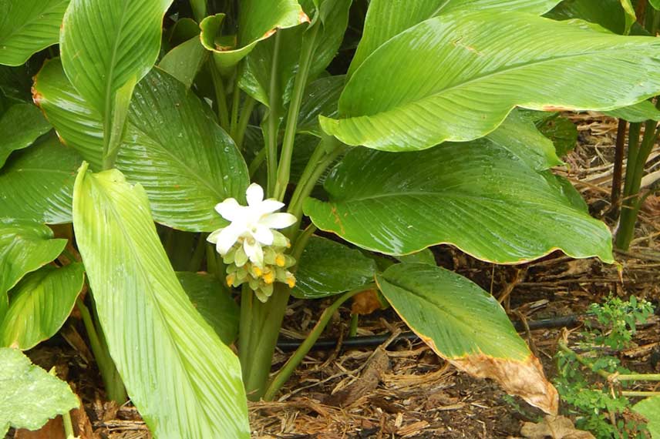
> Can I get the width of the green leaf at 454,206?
Best guess: 0.5 ft.
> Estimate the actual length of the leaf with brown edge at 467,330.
around 1.0 ft
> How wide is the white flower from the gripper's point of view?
It measures about 0.3 ft.
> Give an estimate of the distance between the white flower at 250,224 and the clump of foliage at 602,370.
1.9 ft
